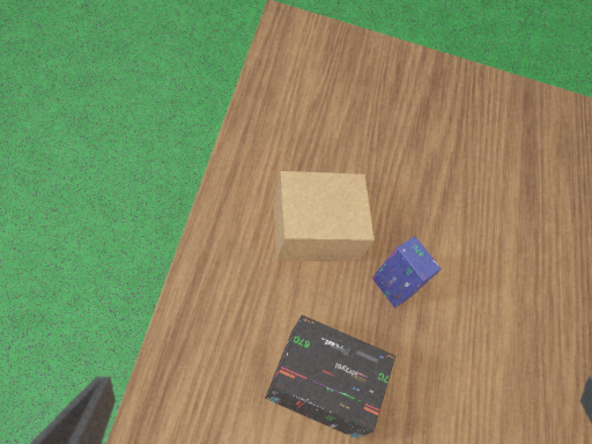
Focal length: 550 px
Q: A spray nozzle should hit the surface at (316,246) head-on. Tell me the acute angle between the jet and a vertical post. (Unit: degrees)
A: 90
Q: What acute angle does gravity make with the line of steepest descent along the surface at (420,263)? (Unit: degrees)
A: 89
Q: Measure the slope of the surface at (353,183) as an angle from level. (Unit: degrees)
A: 0
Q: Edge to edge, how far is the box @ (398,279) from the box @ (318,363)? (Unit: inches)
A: 2.4
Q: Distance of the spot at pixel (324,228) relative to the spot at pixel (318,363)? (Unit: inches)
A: 4.7
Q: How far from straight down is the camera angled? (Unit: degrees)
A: 29
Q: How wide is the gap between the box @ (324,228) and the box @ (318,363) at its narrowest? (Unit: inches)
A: 2.7
